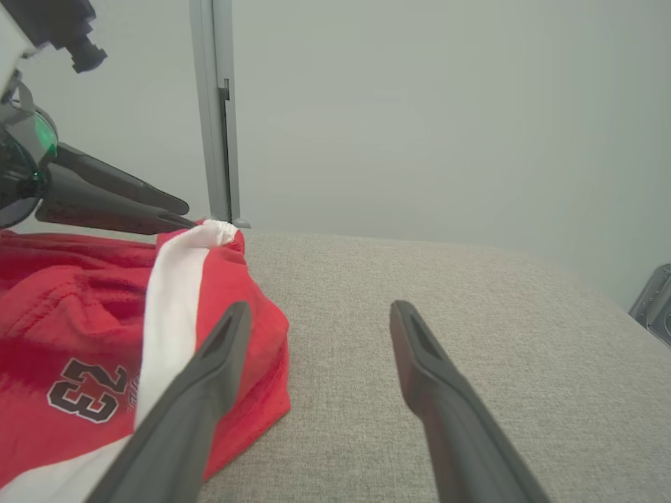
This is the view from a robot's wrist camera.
closer to viewer the point at (x=614, y=377) vs the point at (x=603, y=245): the point at (x=614, y=377)
distance from camera to the point at (x=298, y=425): 0.171 m
closer to viewer the point at (x=247, y=462) vs the point at (x=646, y=131): the point at (x=247, y=462)
line length the point at (x=247, y=462) to the point at (x=524, y=183): 0.731 m
